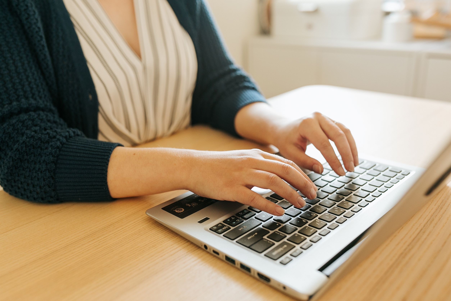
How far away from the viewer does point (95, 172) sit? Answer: 31.8 in
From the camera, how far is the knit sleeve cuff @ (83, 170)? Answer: 31.9 in
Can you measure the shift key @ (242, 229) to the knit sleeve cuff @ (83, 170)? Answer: 9.9 in
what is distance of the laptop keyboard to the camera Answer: 28.1 in
